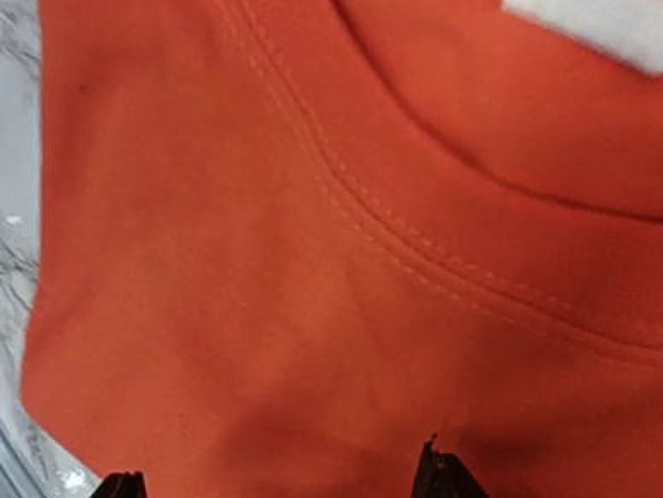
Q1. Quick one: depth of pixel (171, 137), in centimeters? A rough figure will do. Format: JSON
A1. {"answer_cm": 12}

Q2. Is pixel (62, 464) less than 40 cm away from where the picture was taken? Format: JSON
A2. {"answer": true}

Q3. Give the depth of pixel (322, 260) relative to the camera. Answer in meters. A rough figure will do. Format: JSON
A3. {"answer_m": 0.11}

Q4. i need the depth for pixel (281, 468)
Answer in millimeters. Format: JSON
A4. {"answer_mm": 118}

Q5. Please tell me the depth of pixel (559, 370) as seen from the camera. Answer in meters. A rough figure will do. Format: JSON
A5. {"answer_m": 0.08}

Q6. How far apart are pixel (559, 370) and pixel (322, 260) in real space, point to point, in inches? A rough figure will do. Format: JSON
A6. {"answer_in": 2}

